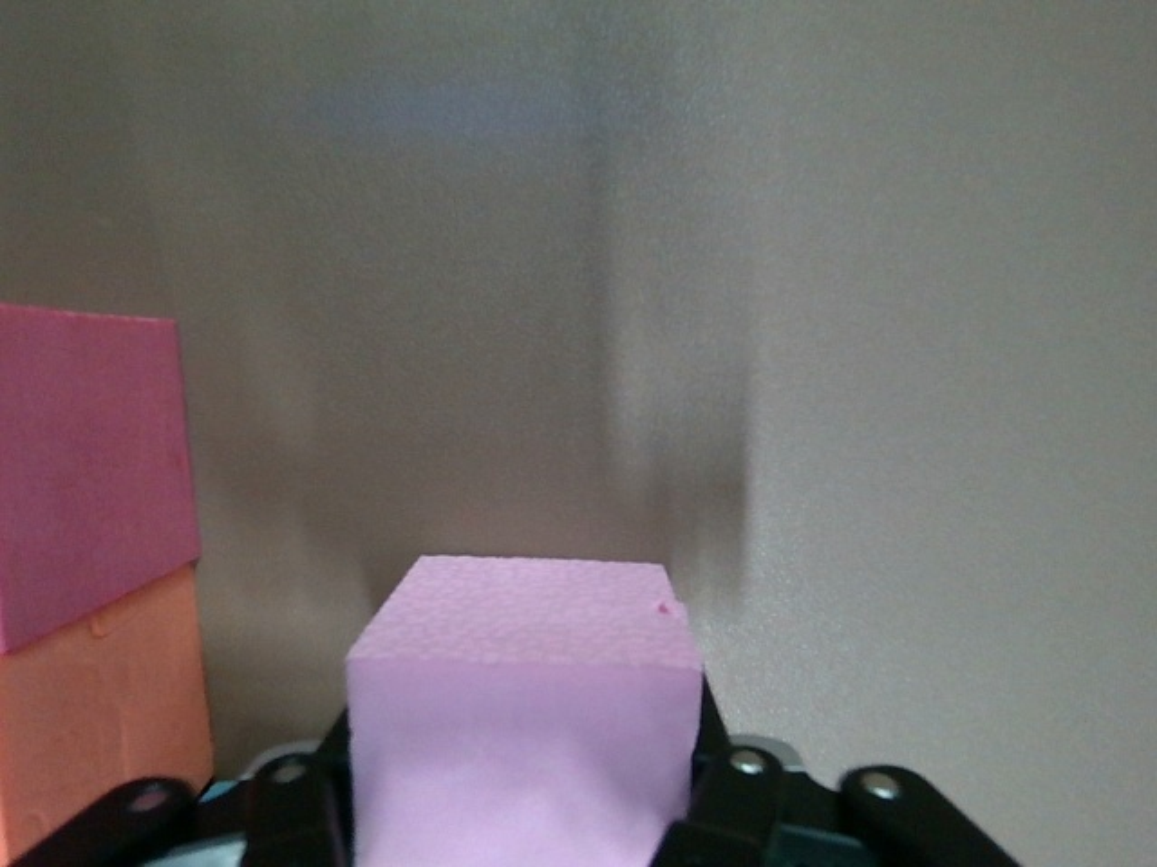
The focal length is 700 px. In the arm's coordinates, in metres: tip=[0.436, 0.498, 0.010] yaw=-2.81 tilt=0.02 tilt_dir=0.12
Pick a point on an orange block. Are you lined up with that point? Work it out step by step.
Orange block: at (102, 699)
Going straight down, the gripper lands at: (536, 690)
Gap right in the image ≈ -0.087 m
Gap up in the image ≈ 0.010 m
Image right, in the arm's axes = (cos(yaw), sin(yaw)) = (cos(-2.81), sin(-2.81)) = (-0.946, -0.326)
Image up, in the arm's axes = (-sin(yaw), cos(yaw)) = (0.326, -0.946)
Move = gap right × image right + gap up × image up = -0.087 × (-0.946, -0.326) + 0.010 × (0.326, -0.946) = (0.086, 0.019) m
Goal = tip + move = (0.436, 0.498) + (0.086, 0.019) = (0.522, 0.517) m
Distance to move = √(0.086² + 0.019²) = 0.088 m
Lined up (within 0.02 m)? 0.088 ≥ 0.02, so no
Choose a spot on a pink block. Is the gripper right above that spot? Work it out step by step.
Pink block: at (525, 690)
Going straight down, the gripper lands at: (536, 690)
Gap right in the image ≈ 0.002 m
Gap up in the image ≈ 0.022 m
Image right, in the arm's axes = (cos(yaw), sin(yaw)) = (cos(-2.81), sin(-2.81)) = (-0.946, -0.326)
Image up, in the arm's axes = (-sin(yaw), cos(yaw)) = (0.326, -0.946)
Move = gap right × image right + gap up × image up = 0.002 × (-0.946, -0.326) + 0.022 × (0.326, -0.946) = (0.005, -0.021) m
Goal = tip + move = (0.436, 0.498) + (0.005, -0.021) = (0.441, 0.477) m
Distance to move = √(0.005² + (-0.021)²) = 0.022 m
Lined up (within 0.02 m)? 0.022 ≥ 0.02, so no
